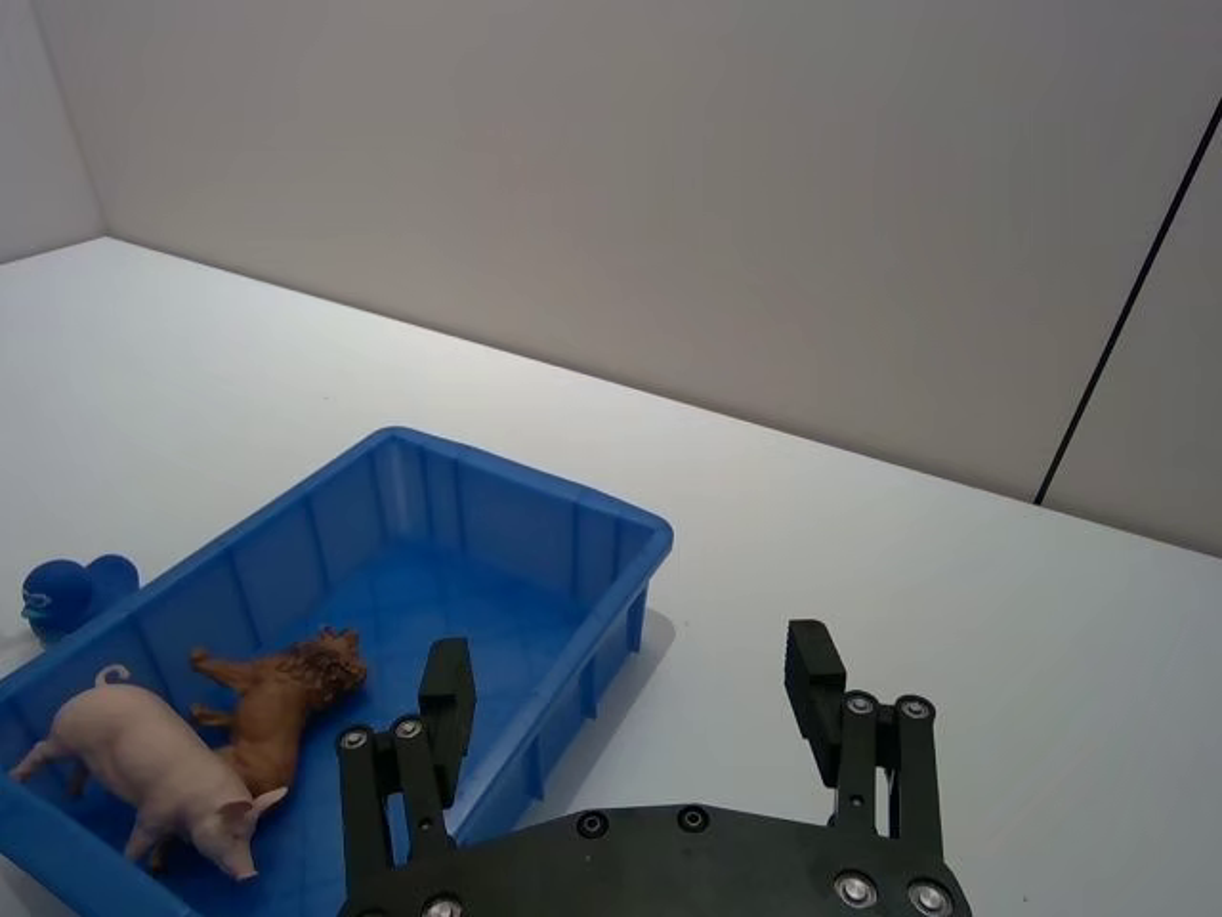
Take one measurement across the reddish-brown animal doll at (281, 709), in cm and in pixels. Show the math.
True span ≈ 5.4 cm
Edges: (273, 655), (293, 781)
Apparent span = sqrt((293 - 273)^2 + (781 - 655)^2) = 128 px
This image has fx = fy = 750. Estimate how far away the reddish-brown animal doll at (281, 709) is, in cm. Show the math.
Distance from the camera = focal length * true span / apparent span = 750 * 5.4 / 128 = 31.6 cm
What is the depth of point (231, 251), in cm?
75.7
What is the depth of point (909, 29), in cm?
40.9
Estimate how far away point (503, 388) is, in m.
0.59
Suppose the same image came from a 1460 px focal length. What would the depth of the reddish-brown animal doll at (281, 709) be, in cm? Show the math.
Distance from the camera = focal length * true span / apparent span = 1460 * 5.4 / 128 = 61.6 cm
